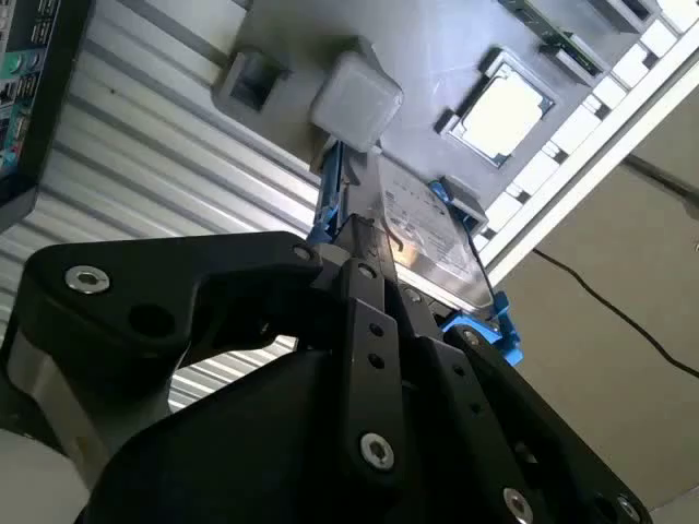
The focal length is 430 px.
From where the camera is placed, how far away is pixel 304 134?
1.018ft

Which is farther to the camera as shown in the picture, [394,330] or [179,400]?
[179,400]

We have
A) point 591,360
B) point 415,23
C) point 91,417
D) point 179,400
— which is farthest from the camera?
point 591,360

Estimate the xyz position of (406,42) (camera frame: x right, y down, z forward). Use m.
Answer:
(0.037, -0.138, 0.272)

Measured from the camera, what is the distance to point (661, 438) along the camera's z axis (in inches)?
76.47

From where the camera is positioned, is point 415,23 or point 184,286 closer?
point 184,286

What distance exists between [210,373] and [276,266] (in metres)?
0.385

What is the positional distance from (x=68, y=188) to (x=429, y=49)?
0.950 ft

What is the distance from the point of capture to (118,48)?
28.5 cm

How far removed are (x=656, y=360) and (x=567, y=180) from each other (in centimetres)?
175.1

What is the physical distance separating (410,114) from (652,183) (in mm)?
450

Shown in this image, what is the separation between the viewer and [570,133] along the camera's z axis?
313 millimetres

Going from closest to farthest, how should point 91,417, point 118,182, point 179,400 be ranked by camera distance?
1. point 91,417
2. point 118,182
3. point 179,400

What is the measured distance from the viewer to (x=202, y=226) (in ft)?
1.164

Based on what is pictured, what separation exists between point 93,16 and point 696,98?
1322 millimetres

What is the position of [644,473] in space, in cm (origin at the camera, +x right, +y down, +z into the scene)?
(145.7, 104.5, 209.7)

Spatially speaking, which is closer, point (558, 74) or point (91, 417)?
point (91, 417)

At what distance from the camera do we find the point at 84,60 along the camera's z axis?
0.290 metres

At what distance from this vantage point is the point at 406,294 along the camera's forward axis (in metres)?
0.128

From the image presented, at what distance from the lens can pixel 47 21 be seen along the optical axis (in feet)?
0.853

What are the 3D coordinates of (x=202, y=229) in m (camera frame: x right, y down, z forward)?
(-0.120, -0.025, 0.356)

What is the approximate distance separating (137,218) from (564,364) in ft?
5.621

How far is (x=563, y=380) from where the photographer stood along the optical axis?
1.716 m
